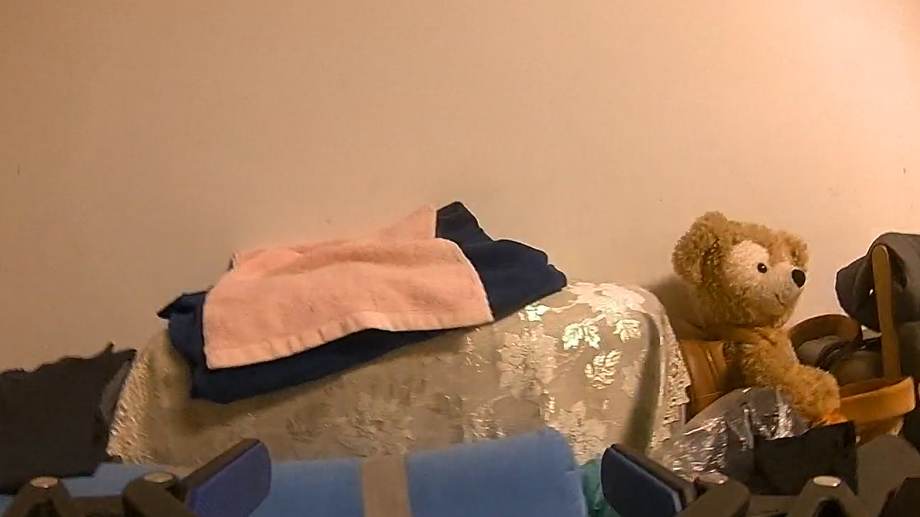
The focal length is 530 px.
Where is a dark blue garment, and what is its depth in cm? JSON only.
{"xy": [513, 266], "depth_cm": 56.8}
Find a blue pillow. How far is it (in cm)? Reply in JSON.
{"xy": [442, 514], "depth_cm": 44.7}
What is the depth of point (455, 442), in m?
0.562
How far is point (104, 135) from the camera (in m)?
0.634
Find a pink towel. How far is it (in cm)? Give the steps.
Position in the image: (343, 288)
Edge pixels: (204, 308), (470, 263)
Span in pixels = √((470 − 204)² + (308 − 263)²) = 270 px
True span ≈ 28.7 cm
Distance from the camera = focal length × true span / span in pixels = 530 × 28.7 / 270 = 56.3 cm
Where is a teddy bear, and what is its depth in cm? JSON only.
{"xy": [753, 295], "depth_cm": 62.4}
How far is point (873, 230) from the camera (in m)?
0.872
